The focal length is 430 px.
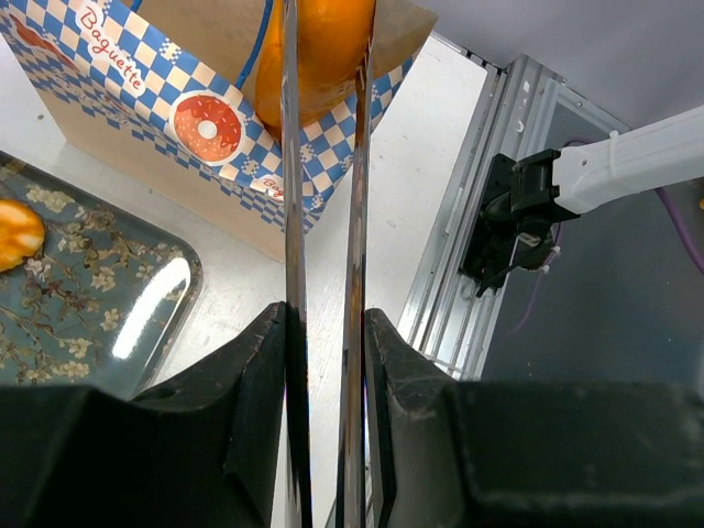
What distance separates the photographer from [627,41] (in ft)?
2.027

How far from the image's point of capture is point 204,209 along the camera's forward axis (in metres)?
0.474

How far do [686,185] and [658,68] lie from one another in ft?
0.791

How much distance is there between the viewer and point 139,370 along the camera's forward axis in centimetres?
45.8

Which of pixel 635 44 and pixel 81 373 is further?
pixel 635 44

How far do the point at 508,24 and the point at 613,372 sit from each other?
0.552 meters

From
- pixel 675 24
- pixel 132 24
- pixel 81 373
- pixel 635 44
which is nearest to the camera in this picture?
pixel 132 24

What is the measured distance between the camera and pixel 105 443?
1.29 inches

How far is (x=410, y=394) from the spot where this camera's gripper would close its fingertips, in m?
0.116

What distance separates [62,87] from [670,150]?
0.521 metres

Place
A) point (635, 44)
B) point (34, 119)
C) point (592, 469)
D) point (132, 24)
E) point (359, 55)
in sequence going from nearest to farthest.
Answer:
point (592, 469), point (359, 55), point (132, 24), point (34, 119), point (635, 44)

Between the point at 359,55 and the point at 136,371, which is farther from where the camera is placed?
the point at 136,371

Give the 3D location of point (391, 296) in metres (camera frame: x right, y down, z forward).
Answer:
(0.061, 0.037, 0.562)

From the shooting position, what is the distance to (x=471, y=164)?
2.109 feet

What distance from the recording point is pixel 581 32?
630 mm

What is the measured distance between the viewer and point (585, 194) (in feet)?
1.481

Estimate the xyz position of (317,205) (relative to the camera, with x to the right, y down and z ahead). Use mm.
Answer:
(-19, -45, 312)

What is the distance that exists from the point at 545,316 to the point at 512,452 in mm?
663

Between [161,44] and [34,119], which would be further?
[34,119]

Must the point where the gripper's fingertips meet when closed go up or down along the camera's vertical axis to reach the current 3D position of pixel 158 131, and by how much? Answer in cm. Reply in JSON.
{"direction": "up", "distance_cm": 11.5}

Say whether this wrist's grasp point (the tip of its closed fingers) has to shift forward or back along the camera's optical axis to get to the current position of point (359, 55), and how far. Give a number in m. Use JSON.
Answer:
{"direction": "forward", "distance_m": 0.054}

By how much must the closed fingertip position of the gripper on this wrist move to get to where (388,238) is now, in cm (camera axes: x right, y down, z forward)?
(6.5, -5.6, 42.5)

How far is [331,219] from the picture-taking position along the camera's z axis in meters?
0.555

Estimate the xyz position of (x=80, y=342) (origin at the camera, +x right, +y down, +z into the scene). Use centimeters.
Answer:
(-27.3, 7.7, 44.5)

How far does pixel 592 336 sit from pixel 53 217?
0.730m

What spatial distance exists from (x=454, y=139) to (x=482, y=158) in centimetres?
5.4

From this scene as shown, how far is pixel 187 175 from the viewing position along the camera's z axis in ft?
1.322
